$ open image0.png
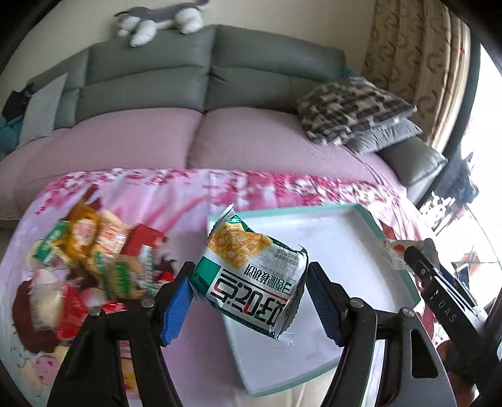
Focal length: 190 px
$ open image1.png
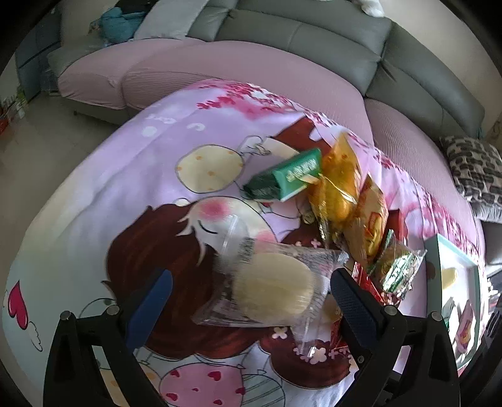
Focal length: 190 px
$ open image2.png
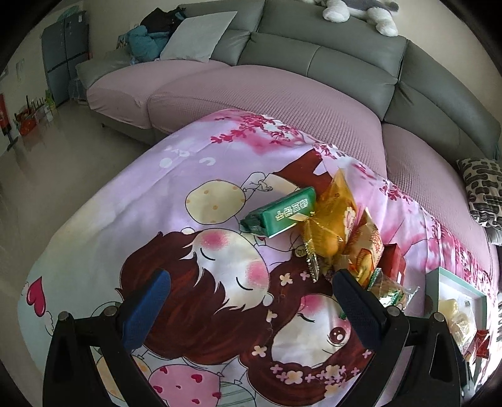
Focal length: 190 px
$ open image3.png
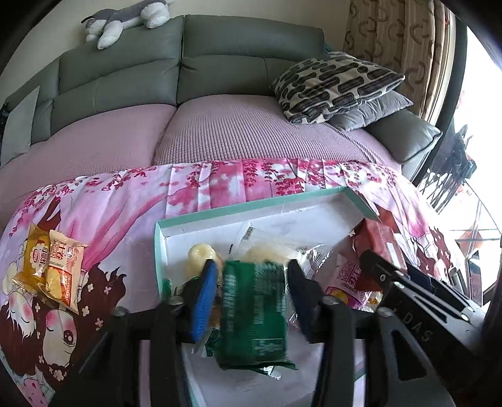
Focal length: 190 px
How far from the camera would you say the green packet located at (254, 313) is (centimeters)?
9.3 cm.
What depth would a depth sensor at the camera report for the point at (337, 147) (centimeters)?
44.9 cm.
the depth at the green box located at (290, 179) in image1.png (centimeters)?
14.7 cm.
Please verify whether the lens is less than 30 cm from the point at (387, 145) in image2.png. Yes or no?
No.
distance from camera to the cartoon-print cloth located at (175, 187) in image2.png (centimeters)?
22.2 cm.
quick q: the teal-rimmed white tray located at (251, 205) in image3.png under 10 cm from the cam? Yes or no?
No.
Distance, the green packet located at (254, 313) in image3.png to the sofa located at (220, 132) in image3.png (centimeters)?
43.8 cm.
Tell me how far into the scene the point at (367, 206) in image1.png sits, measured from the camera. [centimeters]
17.0 cm.
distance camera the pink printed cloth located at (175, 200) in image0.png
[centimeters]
31.4 cm.
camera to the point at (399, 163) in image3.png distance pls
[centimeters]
52.4 cm.
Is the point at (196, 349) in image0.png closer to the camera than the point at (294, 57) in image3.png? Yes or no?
Yes.
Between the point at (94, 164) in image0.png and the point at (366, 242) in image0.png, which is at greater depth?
The point at (94, 164) in image0.png.
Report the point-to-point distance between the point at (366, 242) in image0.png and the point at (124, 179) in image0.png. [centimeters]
48.9 cm.
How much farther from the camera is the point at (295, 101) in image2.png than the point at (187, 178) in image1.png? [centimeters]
28.9 cm.
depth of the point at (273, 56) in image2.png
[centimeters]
69.5 cm.
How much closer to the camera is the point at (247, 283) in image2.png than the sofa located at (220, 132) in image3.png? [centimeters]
26.2 cm.
